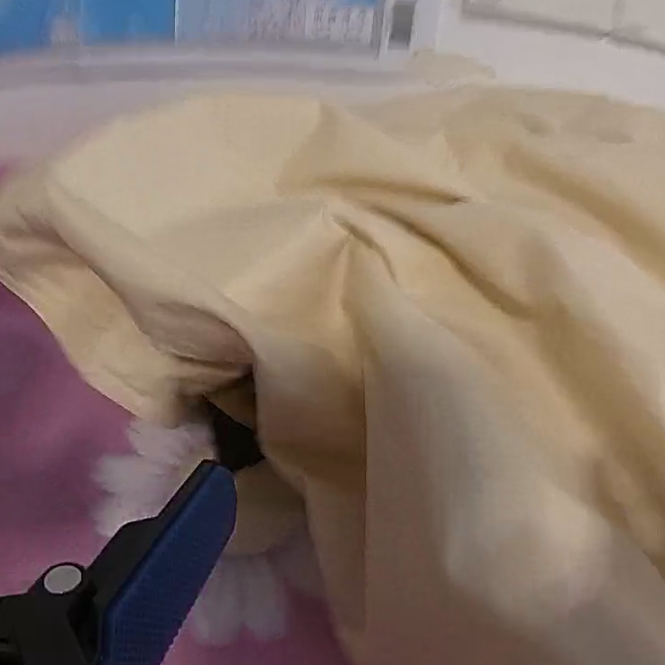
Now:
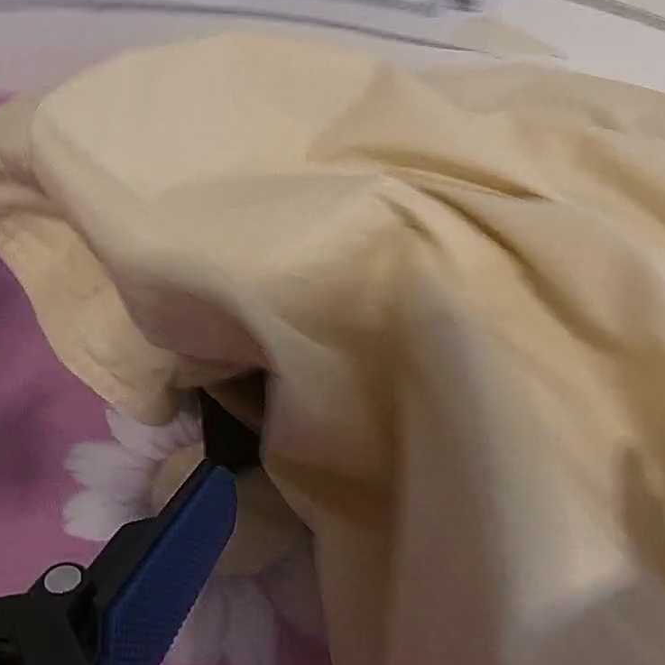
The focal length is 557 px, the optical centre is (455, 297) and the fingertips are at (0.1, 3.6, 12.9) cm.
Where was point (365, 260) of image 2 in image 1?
[325, 270]
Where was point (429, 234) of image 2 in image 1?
[374, 244]
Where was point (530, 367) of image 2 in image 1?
[469, 342]
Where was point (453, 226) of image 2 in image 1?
[395, 235]
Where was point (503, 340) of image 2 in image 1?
[444, 322]
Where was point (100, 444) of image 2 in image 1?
[123, 457]
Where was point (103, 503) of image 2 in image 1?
[128, 507]
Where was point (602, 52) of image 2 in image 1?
[530, 66]
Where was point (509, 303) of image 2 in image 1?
[448, 293]
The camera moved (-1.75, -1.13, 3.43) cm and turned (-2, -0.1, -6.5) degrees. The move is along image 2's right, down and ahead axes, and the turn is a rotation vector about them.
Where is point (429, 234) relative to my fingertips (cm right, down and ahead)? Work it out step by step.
Same point in image 1: (374, 244)
Lens distortion: small
Without the rotation = (374, 244) rotated by (2, 0.1, 6.5) degrees = (382, 216)
Shift in x = 382 - 429 = -47 px
Pixels from centre = 382 - 455 = -73 px
Depth = (focal length · move right - pixels from centre · move ahead) / shift = (557 · (-1.75) - (-73) · 3.43) / (-47) = (-974.75 - (-250.39)) / (-47) = -724.36 / (-47) = 15.4 cm
Right of the camera = (x - centre x) · depth / focal length = (429 - 455) · 15.4 / 557 = -0.7 cm
Down from the camera = (y - centre y) · depth / focal length = (234 - 297) · 15.4 / 557 = -1.7 cm
From the fingertips = (right, down, depth) - fingertips = (-0.7, -1.7, 15.4) - (0.1, 3.6, 12.9) = (-0.8, -5.3, 2.5) cm
Between the fingers? no
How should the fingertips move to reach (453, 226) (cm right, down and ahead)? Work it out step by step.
Same point in image 1: (395, 235)
Lens distortion: small
Without the rotation = (395, 235) rotated by (2, 0.1, 6.5) degrees = (404, 209)
Shift in x = 404 - 453 = -49 px
Pixels from centre = 404 - 455 = -51 px
Depth = (focal length · move right - pixels from centre · move ahead) / shift = (557 · (-1.75) - (-51) · 3.43) / (-49) = (-974.75 - (-174.93)) / (-49) = -799.82 / (-49) = 16.3 cm
Right of the camera = (x - centre x) · depth / focal length = (453 - 455) · 16.3 / 557 = -0.1 cm
Down from the camera = (y - centre y) · depth / focal length = (226 - 297) · 16.3 / 557 = -2.1 cm
From the fingertips = (right, down, depth) - fingertips = (-0.1, -2.1, 16.3) - (0.1, 3.6, 12.9) = (-0.2, -5.7, 3.4) cm
Between the fingers? no
